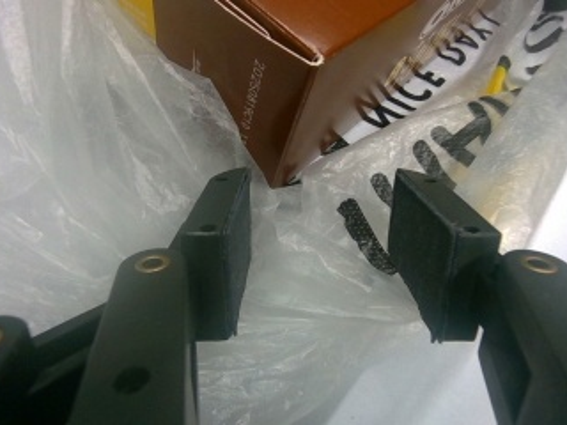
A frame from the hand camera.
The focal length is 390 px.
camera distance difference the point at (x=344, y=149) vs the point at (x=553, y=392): 0.082 meters
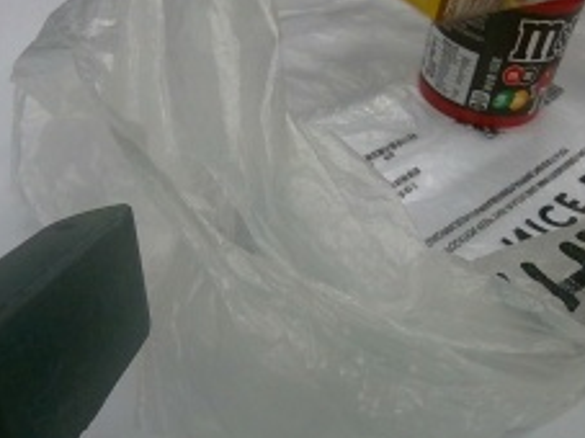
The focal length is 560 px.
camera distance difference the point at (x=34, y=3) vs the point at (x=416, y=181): 0.094 meters
